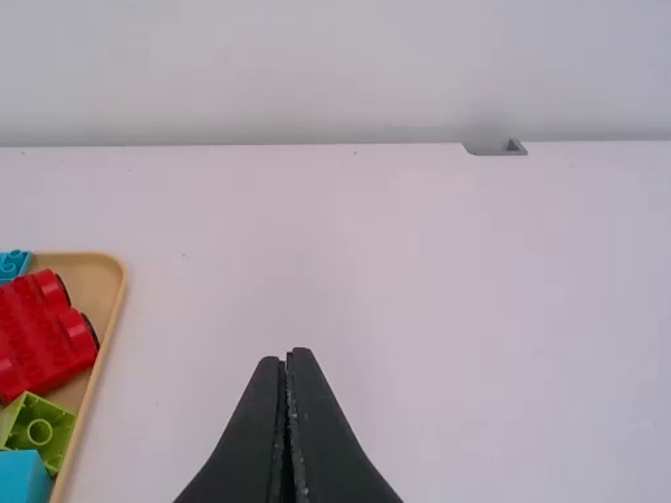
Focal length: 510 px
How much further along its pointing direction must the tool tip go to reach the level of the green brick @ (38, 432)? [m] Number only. 0.110
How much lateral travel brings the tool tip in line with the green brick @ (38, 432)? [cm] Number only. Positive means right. -12.8
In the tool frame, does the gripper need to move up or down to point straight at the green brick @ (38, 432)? down
